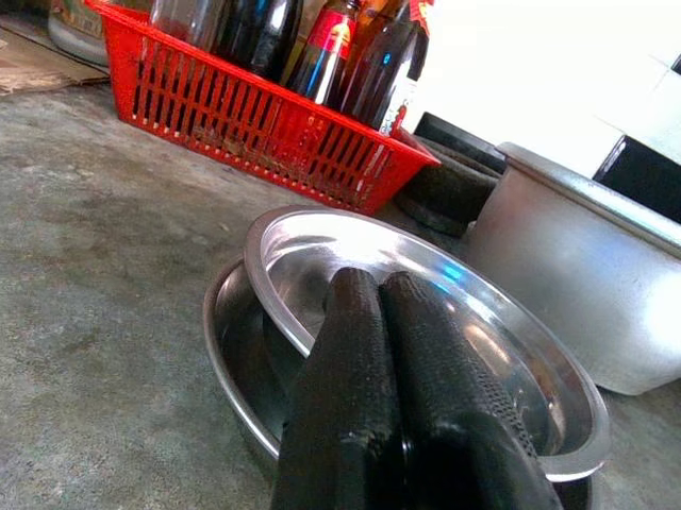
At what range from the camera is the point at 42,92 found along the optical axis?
355mm

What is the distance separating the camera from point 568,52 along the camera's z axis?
59.8 cm

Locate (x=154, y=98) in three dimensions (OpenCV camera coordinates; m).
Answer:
(-0.160, -0.129, 0.369)

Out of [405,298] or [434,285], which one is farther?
[434,285]

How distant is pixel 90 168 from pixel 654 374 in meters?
0.417

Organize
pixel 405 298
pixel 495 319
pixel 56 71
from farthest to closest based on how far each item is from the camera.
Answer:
pixel 56 71 → pixel 495 319 → pixel 405 298

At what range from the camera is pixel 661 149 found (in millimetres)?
664

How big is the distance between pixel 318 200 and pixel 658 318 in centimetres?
28.6

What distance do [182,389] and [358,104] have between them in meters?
0.320

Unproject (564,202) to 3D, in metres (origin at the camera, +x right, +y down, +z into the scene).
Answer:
(0.151, -0.032, 0.293)

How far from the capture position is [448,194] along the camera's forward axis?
1.690 feet

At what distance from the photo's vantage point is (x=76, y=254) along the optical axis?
0.197 meters

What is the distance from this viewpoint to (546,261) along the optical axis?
308 millimetres

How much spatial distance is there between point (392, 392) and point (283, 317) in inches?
3.25

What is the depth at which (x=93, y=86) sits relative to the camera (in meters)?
0.432

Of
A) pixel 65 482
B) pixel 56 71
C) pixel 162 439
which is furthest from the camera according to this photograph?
pixel 56 71

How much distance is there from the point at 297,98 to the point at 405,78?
4.26 inches

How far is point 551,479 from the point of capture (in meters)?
0.123

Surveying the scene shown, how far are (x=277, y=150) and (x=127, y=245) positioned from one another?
204 millimetres

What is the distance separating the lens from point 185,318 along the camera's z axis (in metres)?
0.192

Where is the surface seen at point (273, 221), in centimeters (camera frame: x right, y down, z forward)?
(-3.0, -1.2, 19.4)

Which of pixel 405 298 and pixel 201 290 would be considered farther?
pixel 201 290

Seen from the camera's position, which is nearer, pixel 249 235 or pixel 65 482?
pixel 65 482
